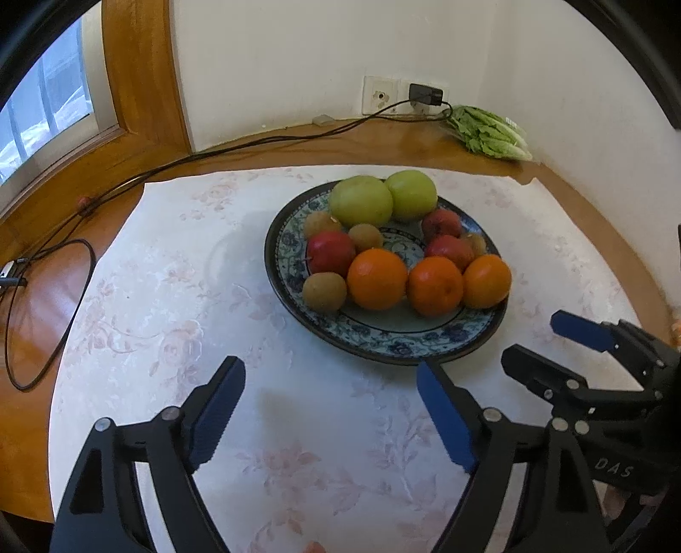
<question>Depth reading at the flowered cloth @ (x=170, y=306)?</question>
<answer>154 millimeters</answer>
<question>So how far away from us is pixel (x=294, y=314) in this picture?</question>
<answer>133 millimeters</answer>
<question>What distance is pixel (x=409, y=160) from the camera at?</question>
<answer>318 millimeters</answer>
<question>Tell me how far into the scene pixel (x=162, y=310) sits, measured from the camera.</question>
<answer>152 millimeters</answer>
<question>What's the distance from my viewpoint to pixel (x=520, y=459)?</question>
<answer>51 millimeters</answer>
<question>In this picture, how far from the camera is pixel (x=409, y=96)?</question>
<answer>430 millimeters</answer>
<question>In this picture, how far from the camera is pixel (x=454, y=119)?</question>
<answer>372 millimeters</answer>
